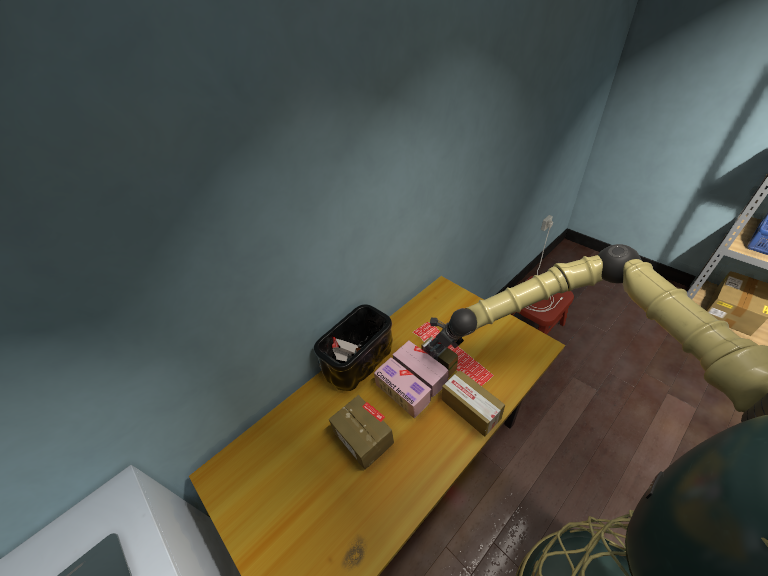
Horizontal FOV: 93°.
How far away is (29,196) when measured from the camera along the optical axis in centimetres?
65.9

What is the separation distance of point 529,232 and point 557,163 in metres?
0.463

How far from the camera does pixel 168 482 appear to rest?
122.1cm

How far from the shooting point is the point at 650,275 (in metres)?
0.970

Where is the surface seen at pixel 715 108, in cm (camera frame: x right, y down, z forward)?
(184.5, -99.9, 203.2)

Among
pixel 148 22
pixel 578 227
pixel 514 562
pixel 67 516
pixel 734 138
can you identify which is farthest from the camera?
pixel 578 227

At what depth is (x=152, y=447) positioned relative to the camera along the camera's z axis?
110.8cm

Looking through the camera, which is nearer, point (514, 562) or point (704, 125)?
point (514, 562)

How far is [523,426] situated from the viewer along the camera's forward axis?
200.5 cm

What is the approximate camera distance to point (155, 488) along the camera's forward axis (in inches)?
44.34

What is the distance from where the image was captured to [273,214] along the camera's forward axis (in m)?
1.029

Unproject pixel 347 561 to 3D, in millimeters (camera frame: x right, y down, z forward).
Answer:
(-102, 766, 1023)

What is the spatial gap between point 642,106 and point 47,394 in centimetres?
309.0

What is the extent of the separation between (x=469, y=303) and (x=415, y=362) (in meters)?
0.463

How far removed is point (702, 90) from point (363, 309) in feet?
7.440

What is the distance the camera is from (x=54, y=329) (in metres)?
0.783

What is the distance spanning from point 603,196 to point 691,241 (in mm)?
629

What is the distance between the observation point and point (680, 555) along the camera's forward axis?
0.609m

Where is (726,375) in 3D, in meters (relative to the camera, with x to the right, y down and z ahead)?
(0.721, 0.184, 0.769)

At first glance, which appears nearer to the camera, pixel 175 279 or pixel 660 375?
pixel 175 279

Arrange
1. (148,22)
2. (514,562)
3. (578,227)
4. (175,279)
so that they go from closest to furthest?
(148,22) → (175,279) → (514,562) → (578,227)

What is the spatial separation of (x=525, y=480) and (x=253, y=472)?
4.351 feet

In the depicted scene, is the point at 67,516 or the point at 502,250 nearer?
the point at 67,516
